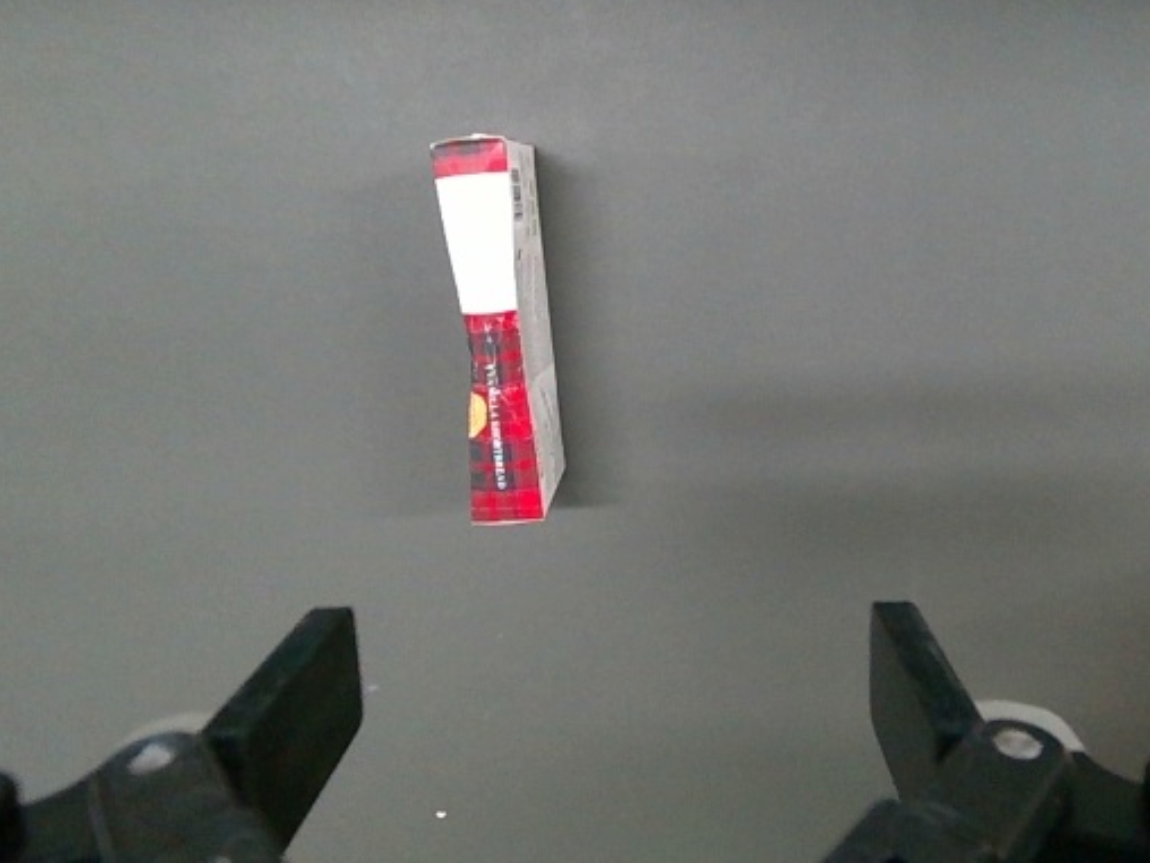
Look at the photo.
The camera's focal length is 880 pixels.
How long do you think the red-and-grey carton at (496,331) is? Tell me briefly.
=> Estimated 215 mm.
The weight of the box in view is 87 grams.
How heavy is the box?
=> The box weighs 87 grams.
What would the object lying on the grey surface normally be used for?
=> It is normally used to package and hold shortbread.
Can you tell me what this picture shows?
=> A red plaid shortbread box with a blank white patch lies on a plain grey surface, with two black gripper fingers at the bottom of the view.
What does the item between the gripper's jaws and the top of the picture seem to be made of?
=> Thin cardboard.
